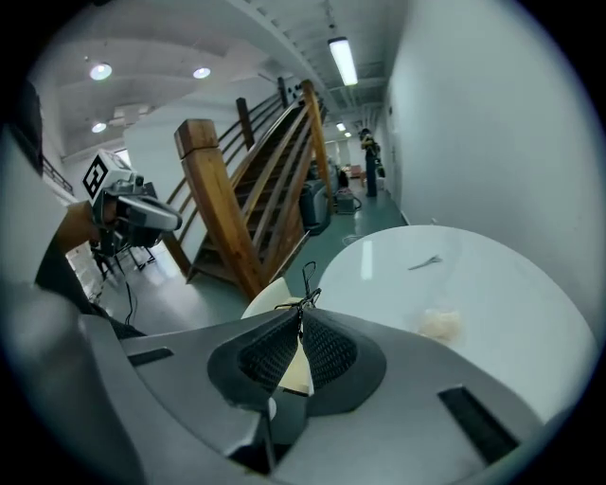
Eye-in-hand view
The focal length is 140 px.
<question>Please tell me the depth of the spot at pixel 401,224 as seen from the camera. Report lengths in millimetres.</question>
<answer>~1841 mm</answer>
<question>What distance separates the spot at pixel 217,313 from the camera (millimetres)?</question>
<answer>~1134 mm</answer>
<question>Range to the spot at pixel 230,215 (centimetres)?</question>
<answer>~67.7 cm</answer>
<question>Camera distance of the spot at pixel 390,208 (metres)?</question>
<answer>~2.415 m</answer>
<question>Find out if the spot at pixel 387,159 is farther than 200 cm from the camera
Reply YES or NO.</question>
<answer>YES</answer>
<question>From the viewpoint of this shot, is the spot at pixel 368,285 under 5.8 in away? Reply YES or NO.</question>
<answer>NO</answer>
